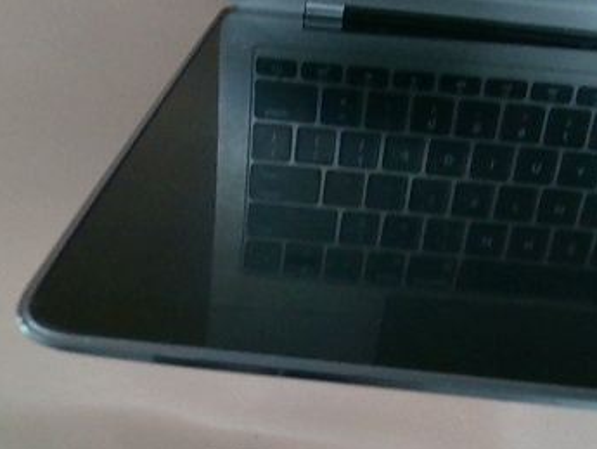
Operator: does the spot at pixel (227, 418) exceed 10 inches in distance from the camera
Robot: Yes.
Operator: The spot at pixel (108, 153) is further than the spot at pixel (270, 113) by how much? Give it in inches.
Robot: 4.8
Operator: Can you tell me whether the spot at pixel (38, 290) or the spot at pixel (284, 380) is closer to the camera?
Robot: spot at pixel (38, 290)
